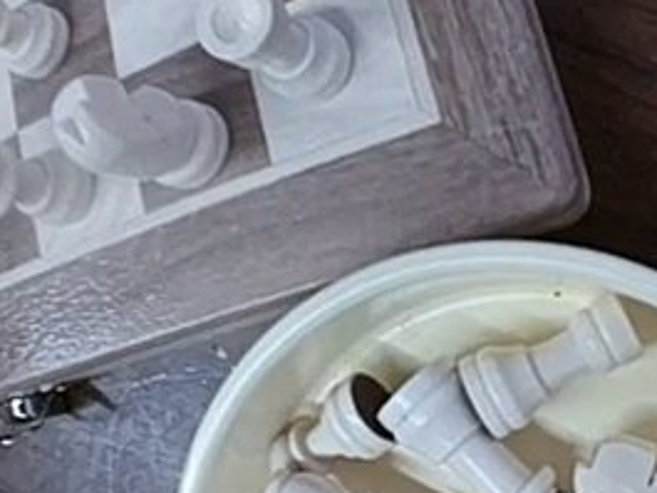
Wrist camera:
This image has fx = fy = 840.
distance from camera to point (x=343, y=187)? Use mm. 154
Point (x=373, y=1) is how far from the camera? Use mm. 153
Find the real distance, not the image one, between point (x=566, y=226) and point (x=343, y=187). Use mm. 45
